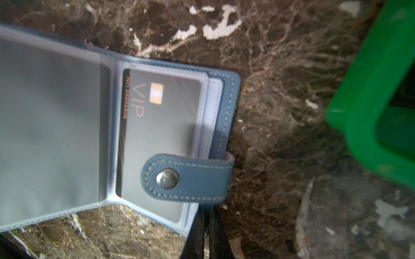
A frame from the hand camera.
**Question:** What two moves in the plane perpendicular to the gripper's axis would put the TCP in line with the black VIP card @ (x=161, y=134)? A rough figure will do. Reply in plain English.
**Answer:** Approximately 3cm to the left and 5cm up.

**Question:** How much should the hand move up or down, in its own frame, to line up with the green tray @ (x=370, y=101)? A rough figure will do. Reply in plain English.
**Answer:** Move 8cm up.

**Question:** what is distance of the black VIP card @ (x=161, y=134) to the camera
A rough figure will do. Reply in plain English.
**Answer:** About 9cm from the camera.

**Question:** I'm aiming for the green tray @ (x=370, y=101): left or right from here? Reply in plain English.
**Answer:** Right, judging by the image.

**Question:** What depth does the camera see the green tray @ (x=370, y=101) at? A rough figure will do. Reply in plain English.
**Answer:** Roughly 3cm from the viewpoint.

